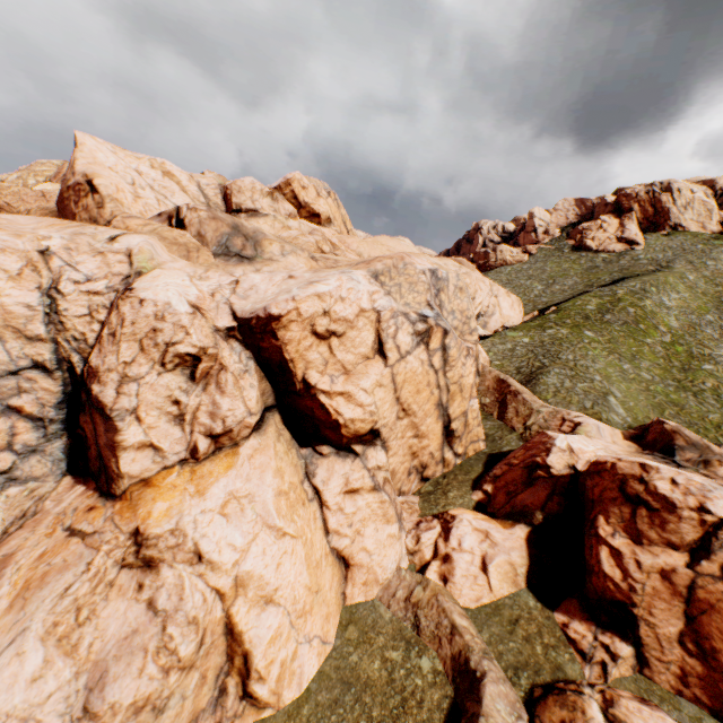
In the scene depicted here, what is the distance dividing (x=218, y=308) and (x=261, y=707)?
1794 centimetres

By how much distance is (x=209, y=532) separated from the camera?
48.7ft

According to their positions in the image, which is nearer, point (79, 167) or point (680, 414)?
point (79, 167)

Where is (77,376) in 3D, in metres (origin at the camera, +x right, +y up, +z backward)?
(-15.92, -0.85, -20.25)

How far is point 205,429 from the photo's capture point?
17750 mm

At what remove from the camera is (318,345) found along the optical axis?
1950 cm

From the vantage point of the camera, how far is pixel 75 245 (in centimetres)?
2116

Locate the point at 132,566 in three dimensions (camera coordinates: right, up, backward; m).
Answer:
(-8.86, -7.94, -14.00)

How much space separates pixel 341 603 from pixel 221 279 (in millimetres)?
19802

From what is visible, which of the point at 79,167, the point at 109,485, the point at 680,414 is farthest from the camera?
the point at 680,414

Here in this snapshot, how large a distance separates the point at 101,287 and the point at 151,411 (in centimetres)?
886

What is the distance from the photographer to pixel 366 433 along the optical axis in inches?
789

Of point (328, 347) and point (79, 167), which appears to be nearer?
point (328, 347)

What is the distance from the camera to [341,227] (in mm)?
48062

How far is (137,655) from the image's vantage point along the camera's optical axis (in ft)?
39.2

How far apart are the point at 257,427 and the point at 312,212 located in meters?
31.8

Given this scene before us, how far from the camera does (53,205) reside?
118ft

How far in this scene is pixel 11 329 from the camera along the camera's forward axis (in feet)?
62.2

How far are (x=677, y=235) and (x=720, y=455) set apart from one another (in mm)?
70109

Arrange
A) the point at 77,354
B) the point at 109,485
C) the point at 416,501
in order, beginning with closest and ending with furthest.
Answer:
the point at 109,485, the point at 77,354, the point at 416,501

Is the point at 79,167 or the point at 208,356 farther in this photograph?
the point at 79,167

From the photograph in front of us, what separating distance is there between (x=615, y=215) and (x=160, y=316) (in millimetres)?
93894

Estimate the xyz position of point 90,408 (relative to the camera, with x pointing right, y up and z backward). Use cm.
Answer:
(-1367, -237, -1827)
